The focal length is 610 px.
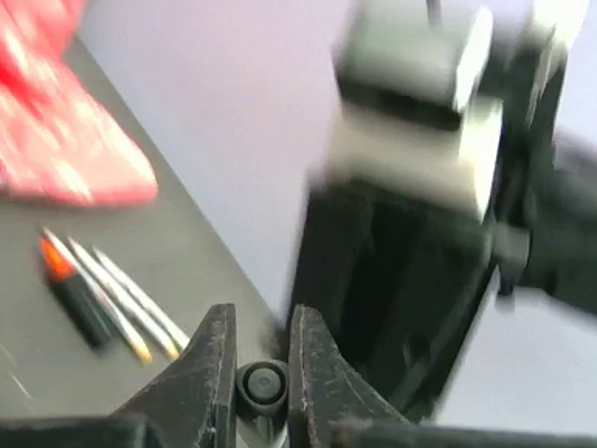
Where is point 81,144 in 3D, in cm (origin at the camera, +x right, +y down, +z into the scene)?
(-20.0, -7.3, 55.3)

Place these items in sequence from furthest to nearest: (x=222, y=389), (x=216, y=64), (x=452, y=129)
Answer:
(x=216, y=64)
(x=452, y=129)
(x=222, y=389)

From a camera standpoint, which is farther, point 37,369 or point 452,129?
point 37,369

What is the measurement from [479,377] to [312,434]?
71.3cm

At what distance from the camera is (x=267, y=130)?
30.24 inches

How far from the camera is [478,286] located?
0.218 m

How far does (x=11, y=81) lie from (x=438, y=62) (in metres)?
0.428

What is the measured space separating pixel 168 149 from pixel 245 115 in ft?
0.387

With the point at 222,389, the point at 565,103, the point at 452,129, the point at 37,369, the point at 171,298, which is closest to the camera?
the point at 222,389

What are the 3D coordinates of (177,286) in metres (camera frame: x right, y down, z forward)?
(-0.122, 0.063, 0.607)

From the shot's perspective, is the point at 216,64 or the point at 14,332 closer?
the point at 14,332

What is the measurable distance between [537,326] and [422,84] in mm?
600

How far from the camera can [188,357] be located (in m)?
0.106

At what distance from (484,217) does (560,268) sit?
0.278 feet

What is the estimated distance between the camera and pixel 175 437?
7.1 cm

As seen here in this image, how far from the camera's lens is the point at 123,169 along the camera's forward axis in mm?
596

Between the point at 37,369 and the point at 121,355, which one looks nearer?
the point at 37,369

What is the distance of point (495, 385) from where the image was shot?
2.393ft

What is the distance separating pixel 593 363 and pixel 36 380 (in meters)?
0.593

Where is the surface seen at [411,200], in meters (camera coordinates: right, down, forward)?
(0.038, -0.008, 0.209)

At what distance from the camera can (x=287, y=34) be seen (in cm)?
74.8

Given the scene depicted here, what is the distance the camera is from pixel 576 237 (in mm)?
271

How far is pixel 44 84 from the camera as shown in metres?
0.514
